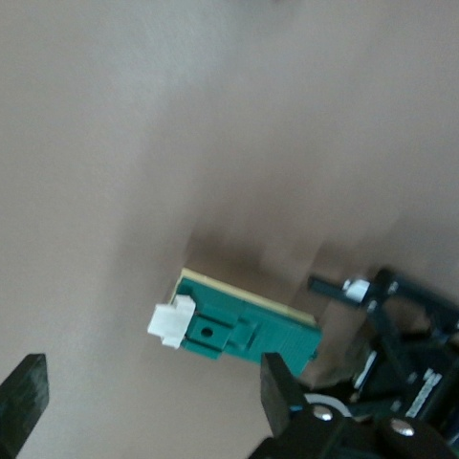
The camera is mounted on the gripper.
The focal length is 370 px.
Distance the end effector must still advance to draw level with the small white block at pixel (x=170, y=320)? 9.5 cm
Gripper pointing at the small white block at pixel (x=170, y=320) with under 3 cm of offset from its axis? yes
